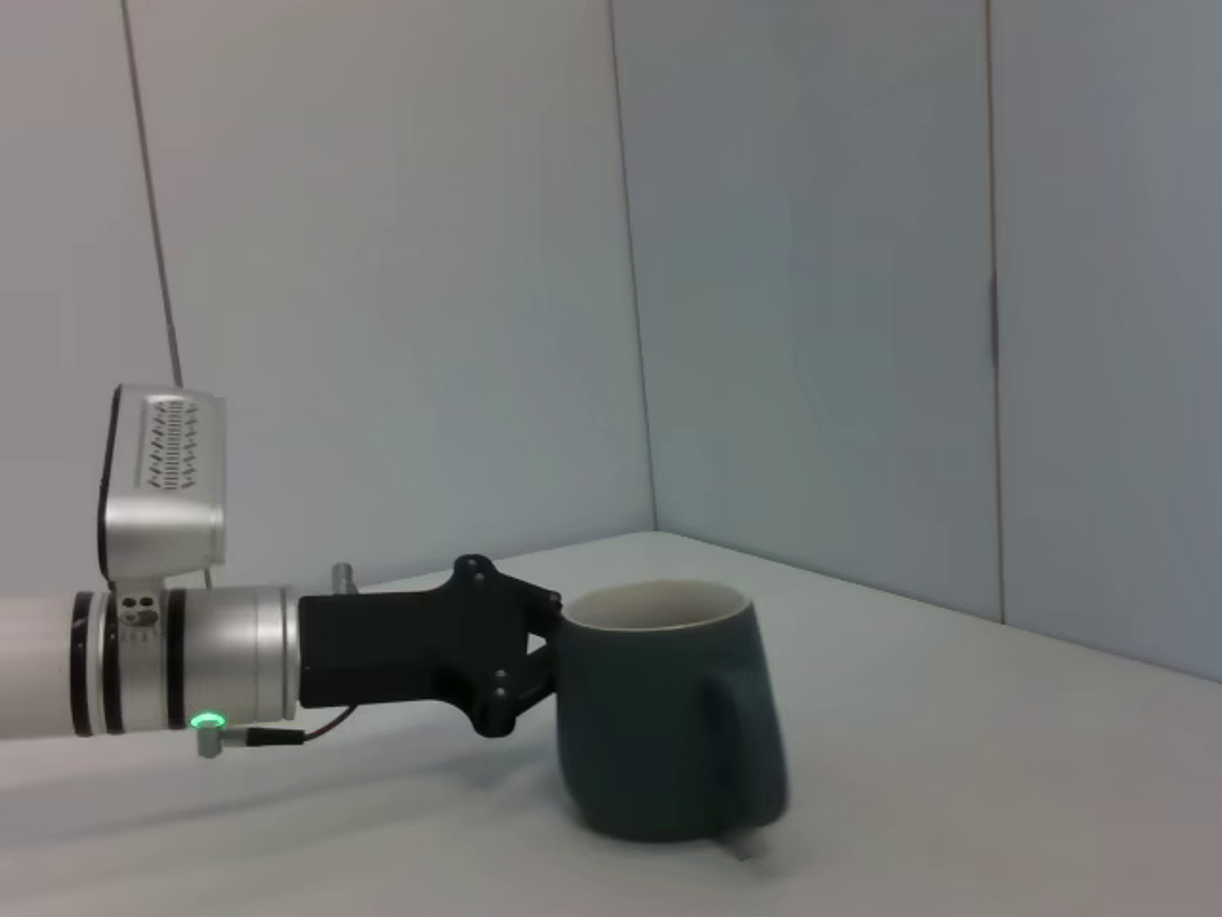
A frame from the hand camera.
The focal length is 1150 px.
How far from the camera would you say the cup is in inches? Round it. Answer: 18 inches
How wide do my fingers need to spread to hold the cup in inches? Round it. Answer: 4 inches
